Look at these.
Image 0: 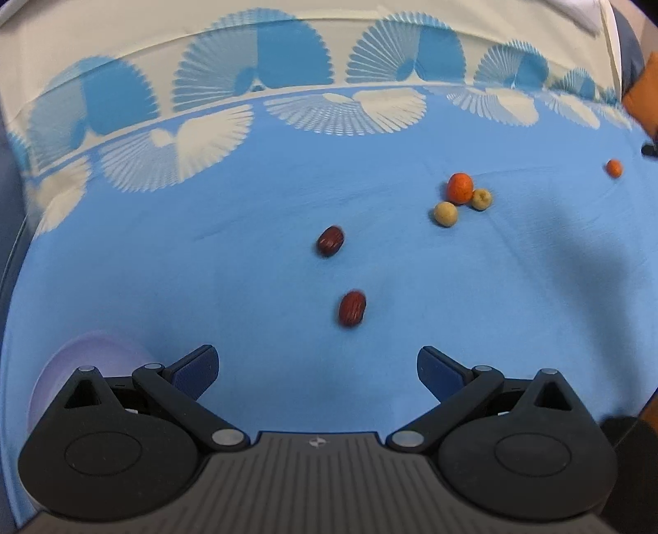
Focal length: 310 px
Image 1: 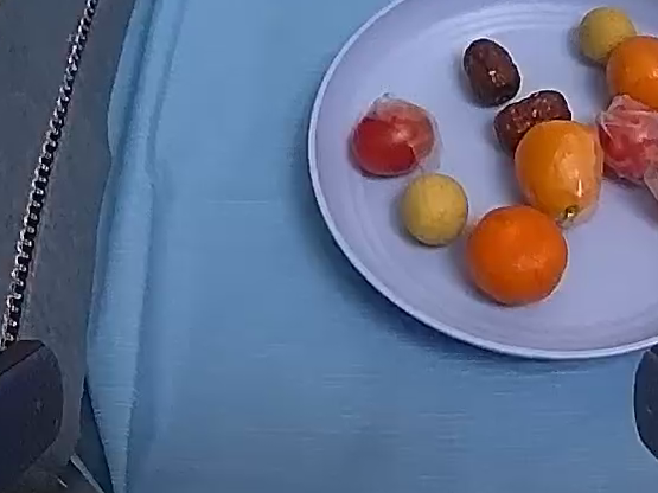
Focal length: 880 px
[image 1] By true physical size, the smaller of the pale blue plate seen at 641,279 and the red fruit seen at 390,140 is the red fruit.
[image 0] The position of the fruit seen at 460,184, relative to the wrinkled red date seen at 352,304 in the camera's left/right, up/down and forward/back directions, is 13.3 centimeters right, 12.8 centimeters up and 6.0 centimeters forward.
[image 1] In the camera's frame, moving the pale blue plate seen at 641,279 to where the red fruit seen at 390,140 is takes 9.7 centimeters left, 5.4 centimeters up and 2.5 centimeters forward.
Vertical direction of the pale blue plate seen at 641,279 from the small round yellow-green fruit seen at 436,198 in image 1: down
